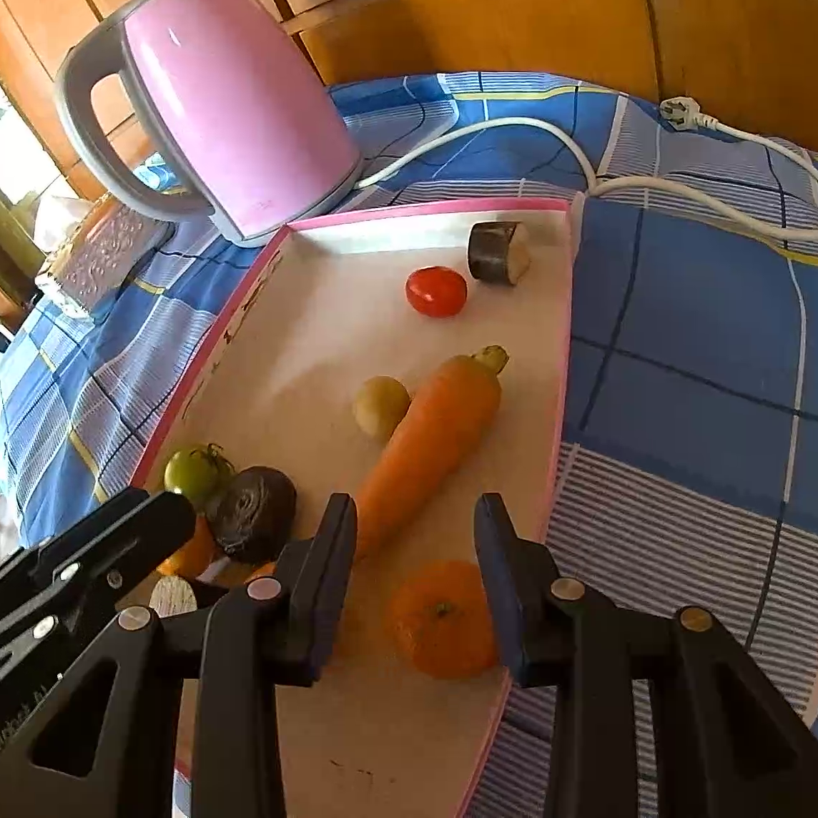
If the camera image is displayed rotated a half-turn, which side, left or right, would the pink kettle at [217, 104] be on relative to the small pale potato at [380, 405]? -> Right
Which side of the frame, left or right, would you cut away to lose the green tomato at [194, 472] while keeping the red tomato at [437, 291]? -> Left
